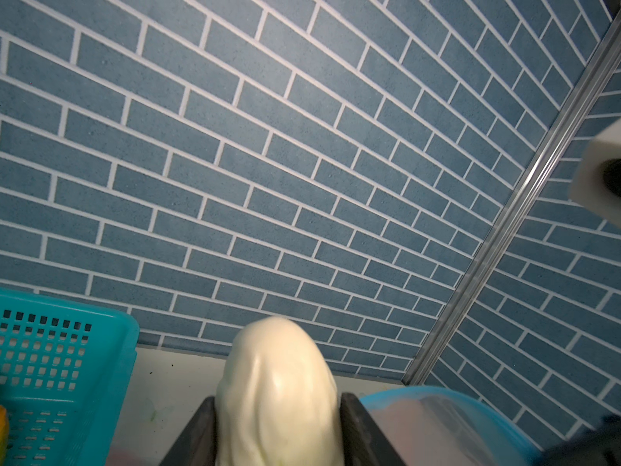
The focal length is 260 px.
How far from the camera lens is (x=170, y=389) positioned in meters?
0.342

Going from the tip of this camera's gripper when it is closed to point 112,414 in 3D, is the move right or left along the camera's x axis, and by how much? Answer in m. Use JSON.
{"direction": "left", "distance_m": 0.149}

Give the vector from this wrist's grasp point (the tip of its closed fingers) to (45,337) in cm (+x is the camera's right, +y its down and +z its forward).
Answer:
(-28.4, 5.0, 16.0)

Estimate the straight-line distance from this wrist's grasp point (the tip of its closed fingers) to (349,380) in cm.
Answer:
55.5

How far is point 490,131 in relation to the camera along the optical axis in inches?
22.97

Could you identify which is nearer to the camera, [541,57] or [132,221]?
[132,221]

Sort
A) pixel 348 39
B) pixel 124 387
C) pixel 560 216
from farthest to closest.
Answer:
pixel 560 216, pixel 348 39, pixel 124 387

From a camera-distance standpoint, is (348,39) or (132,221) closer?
(132,221)

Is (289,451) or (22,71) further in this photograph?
(22,71)

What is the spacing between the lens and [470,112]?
55.0cm

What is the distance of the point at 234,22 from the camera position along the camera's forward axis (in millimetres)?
353

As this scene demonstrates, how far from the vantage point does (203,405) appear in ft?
0.259

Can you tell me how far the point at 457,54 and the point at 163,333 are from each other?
67.7cm

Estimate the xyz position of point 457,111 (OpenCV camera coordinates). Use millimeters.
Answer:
(263, -204, 537)

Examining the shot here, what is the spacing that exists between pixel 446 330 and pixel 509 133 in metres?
0.429

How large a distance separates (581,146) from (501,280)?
0.289 meters

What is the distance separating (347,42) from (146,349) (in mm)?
543

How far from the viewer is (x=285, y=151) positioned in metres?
0.425

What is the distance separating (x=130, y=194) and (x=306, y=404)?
39.1cm

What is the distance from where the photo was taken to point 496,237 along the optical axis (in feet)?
2.190

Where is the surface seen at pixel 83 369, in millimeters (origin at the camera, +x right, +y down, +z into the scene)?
(-269, 149, 266)

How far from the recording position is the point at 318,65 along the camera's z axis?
41.0 centimetres

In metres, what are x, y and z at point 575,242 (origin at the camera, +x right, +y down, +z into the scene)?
(0.503, 0.020, 0.575)

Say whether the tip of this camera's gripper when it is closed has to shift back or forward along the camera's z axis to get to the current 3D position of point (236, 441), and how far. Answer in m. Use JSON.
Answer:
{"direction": "back", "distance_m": 0.018}

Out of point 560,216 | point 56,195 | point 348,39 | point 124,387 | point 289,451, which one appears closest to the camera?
point 289,451

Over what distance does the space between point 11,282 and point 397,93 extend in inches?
25.71

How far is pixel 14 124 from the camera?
28.3cm
